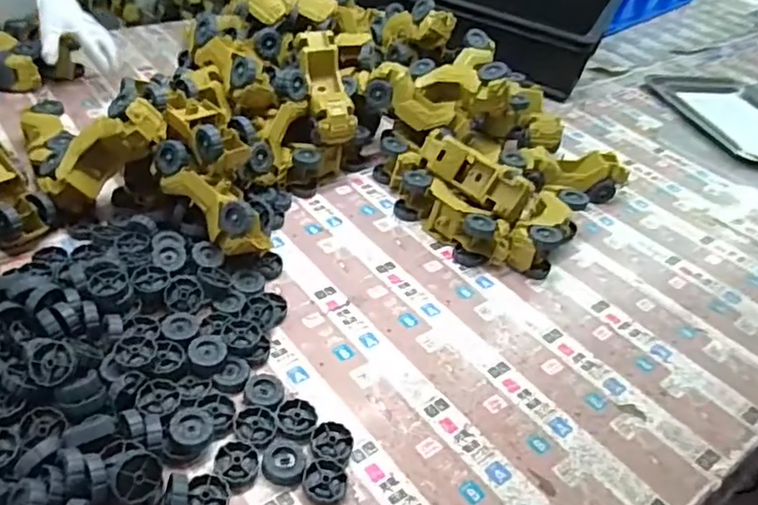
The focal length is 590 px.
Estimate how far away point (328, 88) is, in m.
0.78
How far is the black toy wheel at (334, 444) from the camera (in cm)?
54.1
